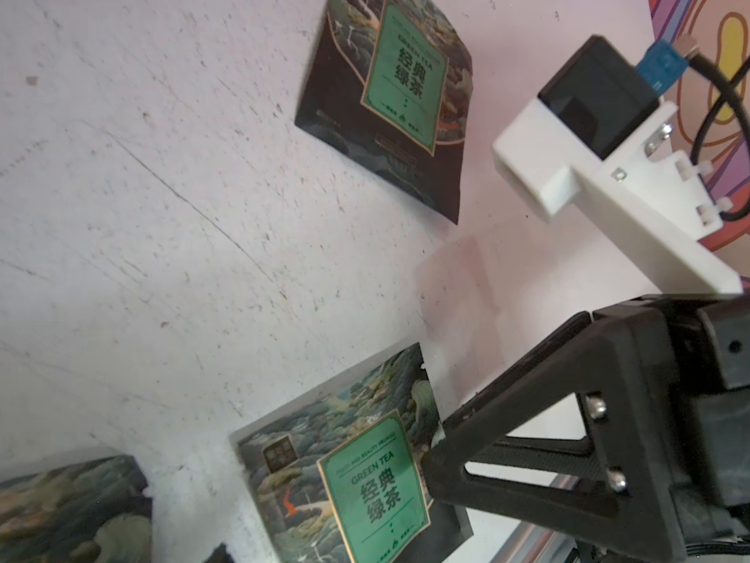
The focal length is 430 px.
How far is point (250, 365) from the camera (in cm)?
13.4
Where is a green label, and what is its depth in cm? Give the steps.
Position in the image: (372, 479)
Endpoints: (357, 437), (398, 554)
Apparent size = √((398 − 357)² + (554 − 437)²) = 124 px
True size ≈ 4.8 cm
Depth = focal length × true size ÷ apparent size = 430 × 4.8 ÷ 124 = 16.6 cm
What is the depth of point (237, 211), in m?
0.133
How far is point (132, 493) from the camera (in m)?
0.107
